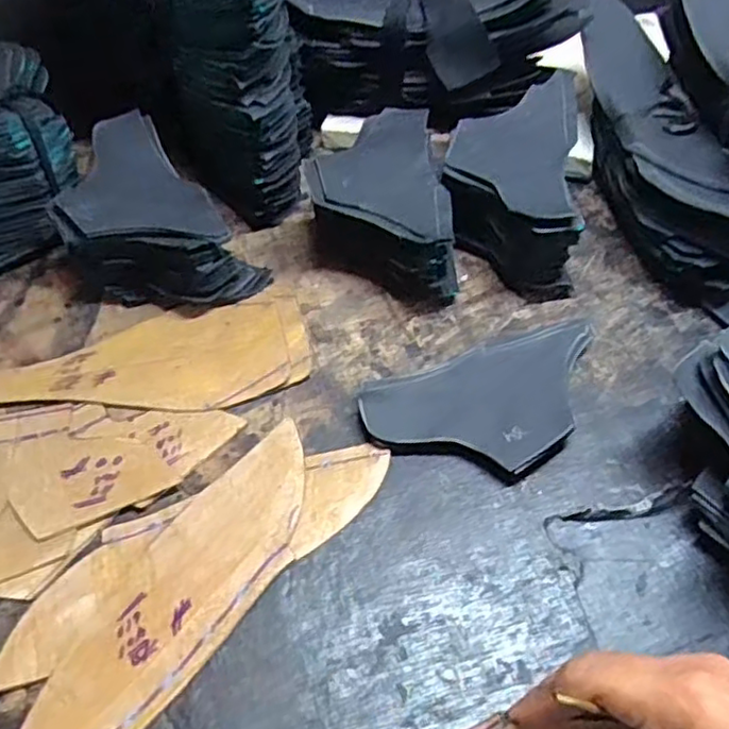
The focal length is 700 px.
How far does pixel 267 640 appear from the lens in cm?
32.9

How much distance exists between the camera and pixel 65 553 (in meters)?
0.356

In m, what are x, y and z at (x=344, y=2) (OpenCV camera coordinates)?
(-0.015, -0.272, 0.523)

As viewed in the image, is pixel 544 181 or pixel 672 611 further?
pixel 544 181

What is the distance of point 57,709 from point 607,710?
231 millimetres

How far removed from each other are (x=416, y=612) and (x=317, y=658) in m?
0.051

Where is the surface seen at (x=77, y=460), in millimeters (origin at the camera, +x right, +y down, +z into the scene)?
(-162, 54, 391)

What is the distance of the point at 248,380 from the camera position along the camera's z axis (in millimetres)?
428

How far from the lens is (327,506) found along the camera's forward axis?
0.372m

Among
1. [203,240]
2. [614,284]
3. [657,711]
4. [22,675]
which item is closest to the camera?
[657,711]

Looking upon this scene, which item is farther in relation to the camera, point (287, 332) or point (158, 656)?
point (287, 332)

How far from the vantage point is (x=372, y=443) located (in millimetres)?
395

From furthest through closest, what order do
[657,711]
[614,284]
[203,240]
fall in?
[614,284]
[203,240]
[657,711]

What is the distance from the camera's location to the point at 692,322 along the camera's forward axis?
45.5cm

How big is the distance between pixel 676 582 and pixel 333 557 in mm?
171

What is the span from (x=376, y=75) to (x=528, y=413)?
30.6 centimetres

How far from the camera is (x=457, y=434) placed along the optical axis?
39.1 cm

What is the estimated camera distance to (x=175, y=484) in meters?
0.380

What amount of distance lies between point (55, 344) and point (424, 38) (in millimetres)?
336

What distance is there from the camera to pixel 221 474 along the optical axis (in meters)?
0.388

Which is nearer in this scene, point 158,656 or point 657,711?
point 657,711

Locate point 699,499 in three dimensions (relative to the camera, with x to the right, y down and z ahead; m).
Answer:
(0.169, 0.068, 0.350)

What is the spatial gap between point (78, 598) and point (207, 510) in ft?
0.242
